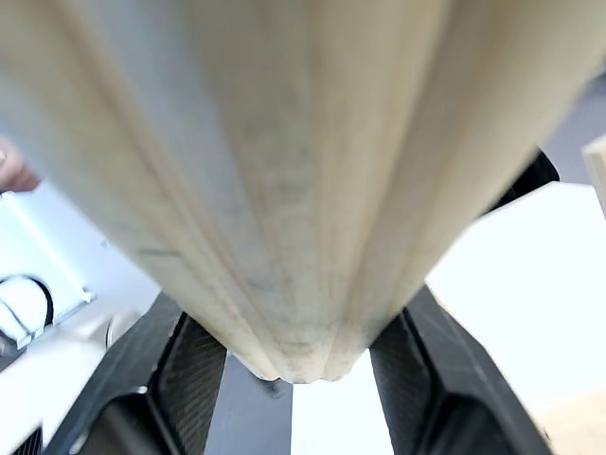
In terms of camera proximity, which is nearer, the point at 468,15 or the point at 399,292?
the point at 468,15

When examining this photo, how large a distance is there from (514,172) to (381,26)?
30 millimetres

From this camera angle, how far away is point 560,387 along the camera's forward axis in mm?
298

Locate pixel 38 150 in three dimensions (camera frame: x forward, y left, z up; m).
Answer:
(0.038, 0.034, 0.013)

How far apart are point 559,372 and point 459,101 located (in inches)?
16.24

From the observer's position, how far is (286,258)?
0.168 feet

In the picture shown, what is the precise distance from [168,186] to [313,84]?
0.024 metres

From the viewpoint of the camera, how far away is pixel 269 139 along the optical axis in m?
0.036

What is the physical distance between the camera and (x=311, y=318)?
60mm

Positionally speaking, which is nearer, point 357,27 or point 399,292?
point 357,27

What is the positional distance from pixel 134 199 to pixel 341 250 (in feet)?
0.110

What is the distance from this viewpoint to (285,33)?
2.9 cm

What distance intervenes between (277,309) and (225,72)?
0.042 meters

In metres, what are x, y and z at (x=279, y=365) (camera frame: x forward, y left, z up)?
(0.084, 0.006, -0.035)

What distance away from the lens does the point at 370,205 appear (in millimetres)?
44

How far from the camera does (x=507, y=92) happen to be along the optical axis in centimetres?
3.4

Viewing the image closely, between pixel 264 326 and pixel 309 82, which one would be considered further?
pixel 264 326

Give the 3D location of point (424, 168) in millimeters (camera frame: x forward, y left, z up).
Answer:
(40, -17, 11)

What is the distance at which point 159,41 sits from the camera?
0.030 meters

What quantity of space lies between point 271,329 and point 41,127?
2.00 inches

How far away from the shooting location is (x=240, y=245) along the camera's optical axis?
4.9 cm
